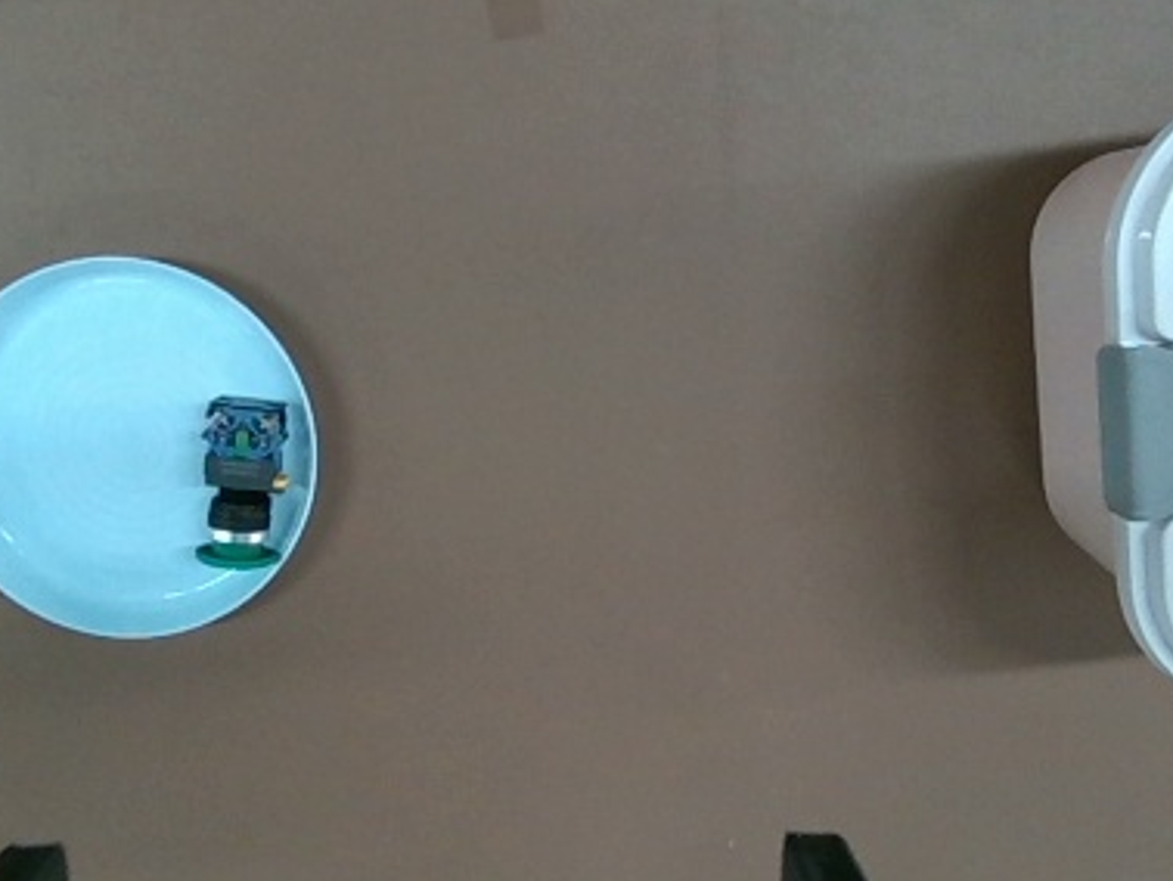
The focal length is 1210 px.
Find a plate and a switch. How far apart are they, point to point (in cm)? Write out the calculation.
Plate: at (66, 423), depth ~ 58.1 cm
Switch: at (246, 485), depth ~ 55.6 cm
Gap in the image plane ~ 9.7 cm
Depth gap = 58.1 - 55.6 = 2.5 cm
Total distance = sqrt(gap in the image plane**2 + depth gap**2) = sqrt(9.7**2 + 2.5**2) = 10.0 cm
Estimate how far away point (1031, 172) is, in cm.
56.5
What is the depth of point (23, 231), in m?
0.569
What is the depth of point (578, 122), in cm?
56.1
